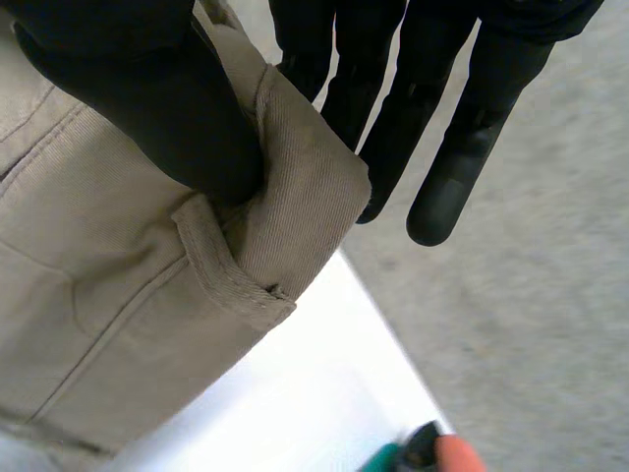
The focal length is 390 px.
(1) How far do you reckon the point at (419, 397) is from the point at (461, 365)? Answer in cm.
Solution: 9.5
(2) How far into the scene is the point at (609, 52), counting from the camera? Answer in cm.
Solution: 55.5
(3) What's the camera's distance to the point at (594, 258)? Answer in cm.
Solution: 58.1
